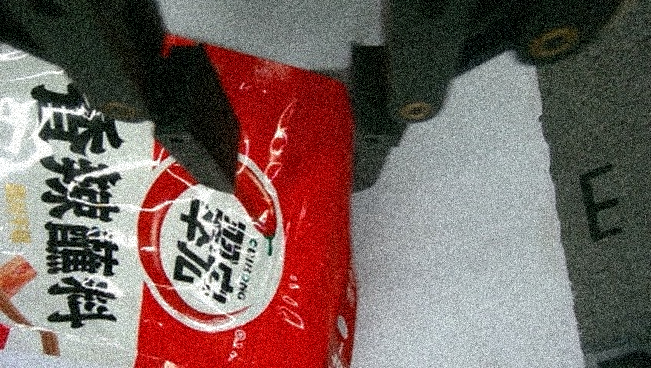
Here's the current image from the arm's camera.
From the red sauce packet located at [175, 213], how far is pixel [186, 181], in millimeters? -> My estimate is 15 mm.
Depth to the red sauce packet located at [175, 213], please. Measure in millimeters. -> Approximately 135 mm.
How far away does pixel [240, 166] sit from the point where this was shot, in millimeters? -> 124 mm, roughly.
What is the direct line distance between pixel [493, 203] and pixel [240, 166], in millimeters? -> Somewhere around 104 mm.
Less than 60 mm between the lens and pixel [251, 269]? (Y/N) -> N.
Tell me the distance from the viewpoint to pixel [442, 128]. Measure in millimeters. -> Somewhere near 126 mm.
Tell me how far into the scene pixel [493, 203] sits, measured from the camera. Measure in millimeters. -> It's 139 mm away.
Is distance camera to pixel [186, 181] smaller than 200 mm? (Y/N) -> Y.
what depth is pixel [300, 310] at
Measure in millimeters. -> Maybe 136 mm.
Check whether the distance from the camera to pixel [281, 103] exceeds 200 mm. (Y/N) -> N.
